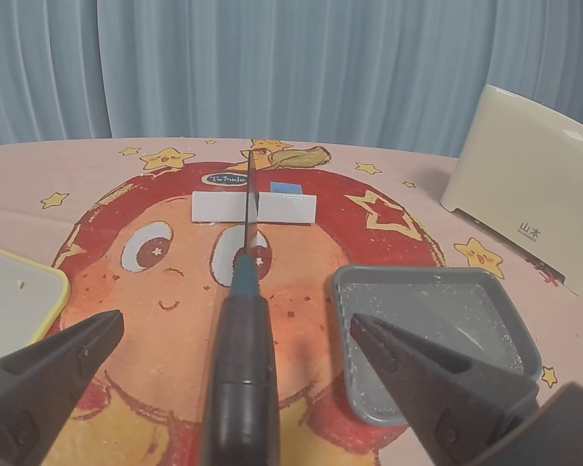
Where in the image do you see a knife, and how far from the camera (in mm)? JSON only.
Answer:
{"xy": [243, 363], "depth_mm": 73}

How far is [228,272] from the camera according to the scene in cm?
17.5

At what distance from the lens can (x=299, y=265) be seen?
193 millimetres

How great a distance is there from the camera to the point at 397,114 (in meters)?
0.92

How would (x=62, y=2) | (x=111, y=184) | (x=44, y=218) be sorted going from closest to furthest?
(x=44, y=218), (x=111, y=184), (x=62, y=2)

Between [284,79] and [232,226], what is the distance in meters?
0.77

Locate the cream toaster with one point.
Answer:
[542,184]

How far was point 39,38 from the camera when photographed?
0.43 meters

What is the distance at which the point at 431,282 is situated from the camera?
190mm

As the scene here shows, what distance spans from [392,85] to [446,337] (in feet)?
3.32

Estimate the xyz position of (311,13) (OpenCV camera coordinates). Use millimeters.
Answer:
(104, -724, 624)

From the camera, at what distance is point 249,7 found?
58.4 centimetres

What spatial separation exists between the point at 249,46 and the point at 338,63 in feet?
1.05

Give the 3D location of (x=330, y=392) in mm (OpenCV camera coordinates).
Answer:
(24, 87, 123)

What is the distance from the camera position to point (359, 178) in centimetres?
33.4

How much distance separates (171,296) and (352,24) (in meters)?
0.98

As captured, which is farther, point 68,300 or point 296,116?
point 296,116

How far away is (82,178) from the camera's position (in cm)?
23.9

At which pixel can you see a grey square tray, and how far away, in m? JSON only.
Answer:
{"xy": [448, 308], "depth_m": 0.172}

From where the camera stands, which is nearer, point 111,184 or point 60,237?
point 60,237
